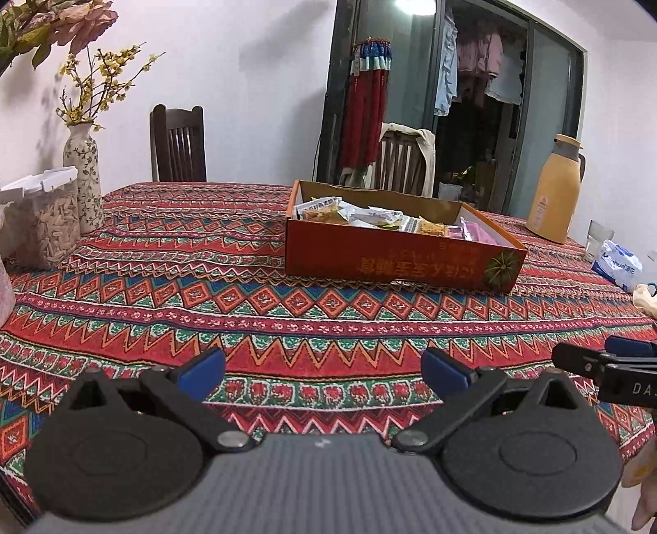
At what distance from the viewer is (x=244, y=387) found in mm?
208

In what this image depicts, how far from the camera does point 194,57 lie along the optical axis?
3.032 feet

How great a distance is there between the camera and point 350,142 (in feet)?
5.21

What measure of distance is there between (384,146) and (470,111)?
251.5 cm

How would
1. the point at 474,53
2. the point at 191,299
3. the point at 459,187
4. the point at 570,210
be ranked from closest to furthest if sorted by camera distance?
1. the point at 191,299
2. the point at 570,210
3. the point at 474,53
4. the point at 459,187

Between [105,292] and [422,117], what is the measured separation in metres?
2.26

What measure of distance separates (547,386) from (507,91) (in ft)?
11.19

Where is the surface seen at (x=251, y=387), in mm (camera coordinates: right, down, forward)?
(-53, 83, 210)

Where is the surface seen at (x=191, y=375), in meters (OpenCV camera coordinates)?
(-0.048, 0.037, 0.100)

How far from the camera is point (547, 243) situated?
2.207 ft

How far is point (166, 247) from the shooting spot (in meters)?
0.39

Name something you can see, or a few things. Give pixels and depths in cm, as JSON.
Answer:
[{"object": "orange cardboard box", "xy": [394, 267], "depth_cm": 36.0}, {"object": "flower vase", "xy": [84, 177], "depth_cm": 37.2}]

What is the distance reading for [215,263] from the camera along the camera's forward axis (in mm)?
369

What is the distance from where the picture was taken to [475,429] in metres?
0.06

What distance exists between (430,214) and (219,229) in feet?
1.26

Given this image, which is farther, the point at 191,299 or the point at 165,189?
the point at 165,189

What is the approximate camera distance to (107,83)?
30.9 centimetres

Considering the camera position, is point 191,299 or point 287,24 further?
point 287,24
